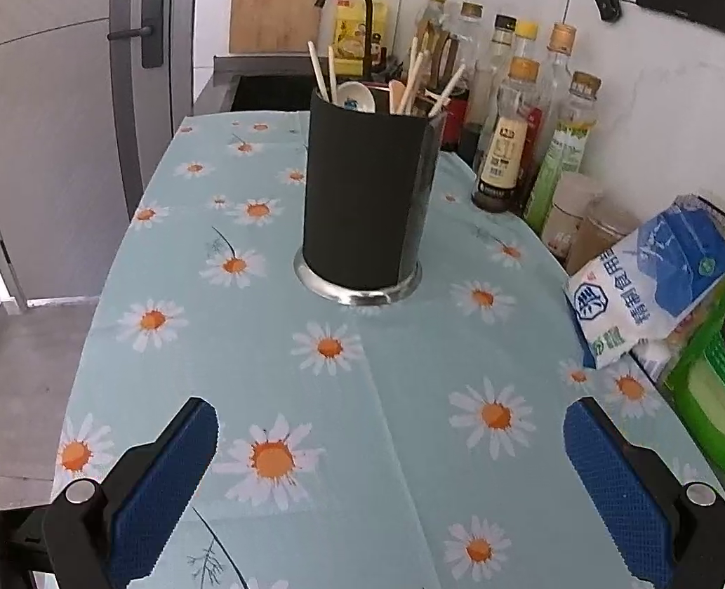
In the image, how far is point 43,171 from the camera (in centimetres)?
115.8

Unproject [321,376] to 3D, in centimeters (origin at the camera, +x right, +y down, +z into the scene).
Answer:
(-2.9, 5.9, 30.6)

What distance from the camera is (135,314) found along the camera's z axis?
1.083 feet

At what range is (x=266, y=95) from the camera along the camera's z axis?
1099 mm

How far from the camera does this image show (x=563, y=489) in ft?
0.796

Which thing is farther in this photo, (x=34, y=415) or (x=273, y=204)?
(x=34, y=415)

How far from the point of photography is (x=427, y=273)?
16.32 inches

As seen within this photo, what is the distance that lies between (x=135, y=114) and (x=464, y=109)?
104.9 centimetres

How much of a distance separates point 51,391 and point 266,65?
1276 millimetres

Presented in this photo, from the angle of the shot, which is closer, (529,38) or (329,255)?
(329,255)

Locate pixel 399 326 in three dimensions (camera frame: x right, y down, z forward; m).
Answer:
(0.030, 0.026, 0.354)

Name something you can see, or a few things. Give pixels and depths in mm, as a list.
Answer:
- daisy tablecloth (378, 425): 278 mm
- black utensil holder (364, 193): 313 mm
- blue-white bag (652, 284): 324 mm
- black tap (368, 34): 989 mm
- white spoon (355, 96): 352 mm

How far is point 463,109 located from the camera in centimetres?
63.6

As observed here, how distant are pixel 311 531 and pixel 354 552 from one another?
0.027 m

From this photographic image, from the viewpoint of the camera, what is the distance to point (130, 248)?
401 mm

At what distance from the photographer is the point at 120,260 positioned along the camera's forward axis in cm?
38.5

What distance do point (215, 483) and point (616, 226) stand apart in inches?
15.93

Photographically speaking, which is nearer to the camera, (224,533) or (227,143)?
(224,533)
